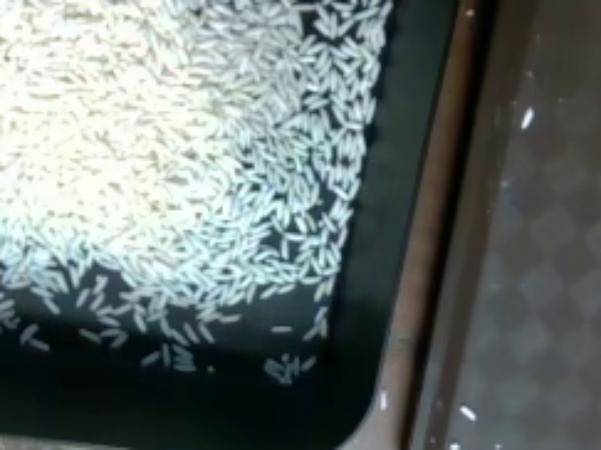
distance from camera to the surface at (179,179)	230 mm
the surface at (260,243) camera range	234 mm
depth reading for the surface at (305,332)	239 mm
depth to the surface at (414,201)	222 mm
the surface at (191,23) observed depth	224 mm
